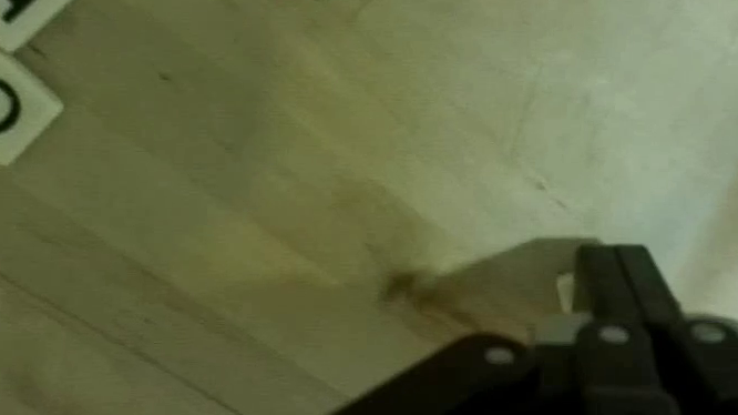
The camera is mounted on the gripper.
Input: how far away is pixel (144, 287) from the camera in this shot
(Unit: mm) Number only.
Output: 186
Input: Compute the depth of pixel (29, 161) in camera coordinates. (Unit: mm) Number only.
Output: 179
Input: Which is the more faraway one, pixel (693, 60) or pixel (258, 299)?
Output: pixel (258, 299)
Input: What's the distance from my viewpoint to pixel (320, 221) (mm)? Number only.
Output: 178
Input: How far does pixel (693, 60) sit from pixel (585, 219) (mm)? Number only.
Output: 40
